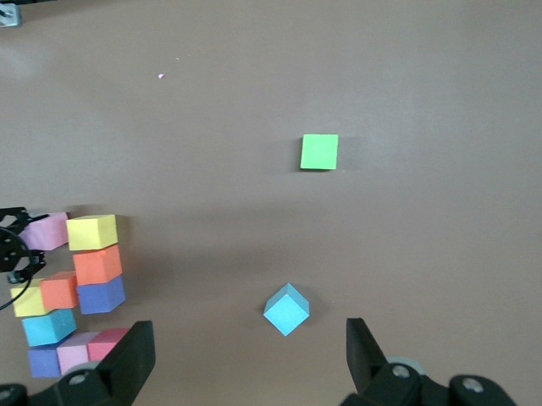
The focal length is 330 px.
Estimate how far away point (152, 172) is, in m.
0.65
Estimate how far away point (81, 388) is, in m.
0.10
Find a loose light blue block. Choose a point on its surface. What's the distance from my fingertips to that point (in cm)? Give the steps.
Where the fingertips would meet: at (251, 323), depth ≈ 16.4 cm
Loose light blue block: at (287, 309), depth ≈ 59.8 cm
Forward = object depth − fingertip depth = 59.8 − 16.4 = 43.4 cm
Right of the fingertips ≈ 3.7 cm
Down from the fingertips ≈ 13.2 cm
Distance = √(forward² + right² + down²) = √(43.4² + 3.7² + 13.2²) = 45.5 cm
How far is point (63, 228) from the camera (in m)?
0.64
